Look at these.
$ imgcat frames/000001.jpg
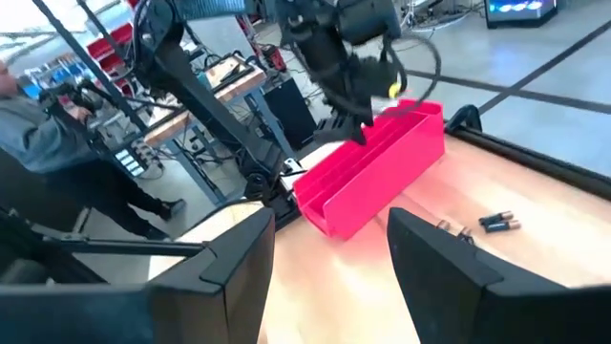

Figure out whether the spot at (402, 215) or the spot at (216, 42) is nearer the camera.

the spot at (402, 215)

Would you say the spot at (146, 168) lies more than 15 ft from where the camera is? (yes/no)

no

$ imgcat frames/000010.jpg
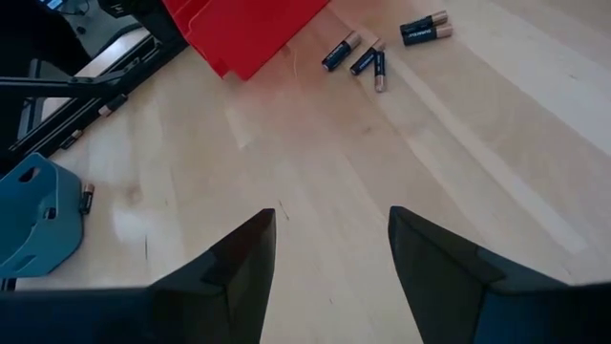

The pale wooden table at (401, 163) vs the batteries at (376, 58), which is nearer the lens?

the pale wooden table

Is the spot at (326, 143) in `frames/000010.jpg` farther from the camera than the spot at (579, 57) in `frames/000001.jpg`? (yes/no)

no

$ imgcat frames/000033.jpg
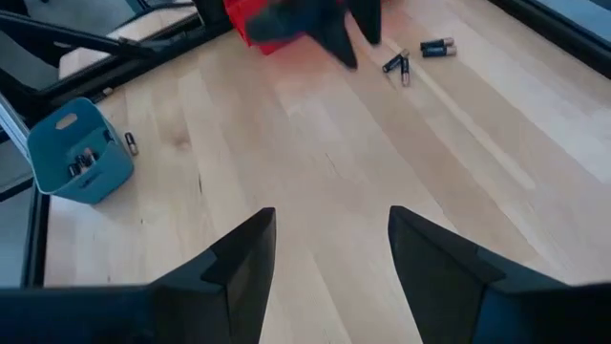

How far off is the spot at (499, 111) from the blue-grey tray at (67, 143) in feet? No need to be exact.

2 ft

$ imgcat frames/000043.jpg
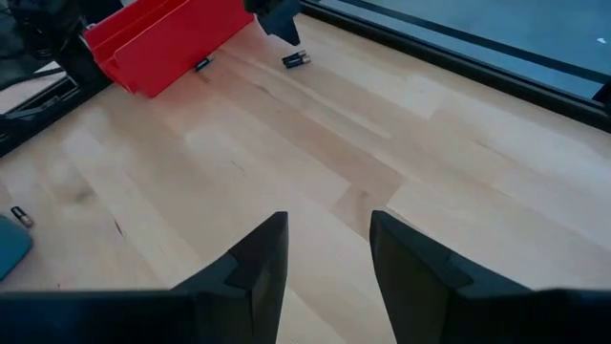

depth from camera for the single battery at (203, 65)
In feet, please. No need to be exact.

2 ft

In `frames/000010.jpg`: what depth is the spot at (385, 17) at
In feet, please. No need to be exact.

1 ft

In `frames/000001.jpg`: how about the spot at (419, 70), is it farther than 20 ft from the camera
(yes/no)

no

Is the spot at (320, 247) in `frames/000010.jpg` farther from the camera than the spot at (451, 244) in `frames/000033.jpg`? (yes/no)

yes

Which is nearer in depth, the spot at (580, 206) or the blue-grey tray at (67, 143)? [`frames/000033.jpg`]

the spot at (580, 206)

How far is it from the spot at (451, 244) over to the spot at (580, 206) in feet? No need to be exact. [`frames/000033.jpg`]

1 ft

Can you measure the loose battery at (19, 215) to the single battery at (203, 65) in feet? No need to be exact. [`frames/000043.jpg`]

1 ft

